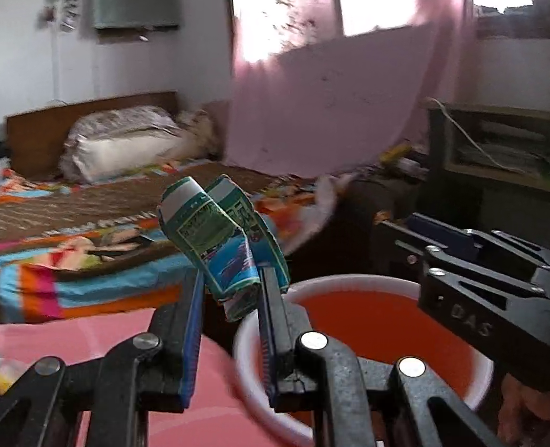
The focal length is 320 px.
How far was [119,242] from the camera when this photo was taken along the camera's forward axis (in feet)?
2.501

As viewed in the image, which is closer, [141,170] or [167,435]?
[167,435]

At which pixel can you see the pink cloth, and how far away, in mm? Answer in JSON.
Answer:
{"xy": [41, 345], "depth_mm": 241}

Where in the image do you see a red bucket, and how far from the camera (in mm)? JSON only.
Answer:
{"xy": [365, 322], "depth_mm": 420}

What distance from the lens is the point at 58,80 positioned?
1851 millimetres

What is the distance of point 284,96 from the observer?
1470 millimetres

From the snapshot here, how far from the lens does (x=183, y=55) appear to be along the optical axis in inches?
90.00

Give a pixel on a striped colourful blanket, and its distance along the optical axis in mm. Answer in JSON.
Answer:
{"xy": [66, 265], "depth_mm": 550}

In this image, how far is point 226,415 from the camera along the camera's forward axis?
0.217 metres

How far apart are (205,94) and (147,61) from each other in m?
0.664

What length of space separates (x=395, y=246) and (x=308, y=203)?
2.346ft

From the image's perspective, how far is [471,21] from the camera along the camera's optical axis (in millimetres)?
689

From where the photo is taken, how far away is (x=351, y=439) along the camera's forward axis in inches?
1.95

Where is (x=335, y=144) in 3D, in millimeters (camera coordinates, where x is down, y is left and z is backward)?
(-322, -257, -1300)

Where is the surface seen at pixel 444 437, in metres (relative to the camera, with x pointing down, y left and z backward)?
(0.050, -0.042, -0.056)

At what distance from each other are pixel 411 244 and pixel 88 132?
2.059 m

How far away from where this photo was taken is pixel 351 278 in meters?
0.427

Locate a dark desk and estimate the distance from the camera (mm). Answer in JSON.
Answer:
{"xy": [496, 160], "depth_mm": 552}

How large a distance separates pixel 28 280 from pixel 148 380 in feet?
1.934

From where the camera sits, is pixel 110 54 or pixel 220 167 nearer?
pixel 220 167
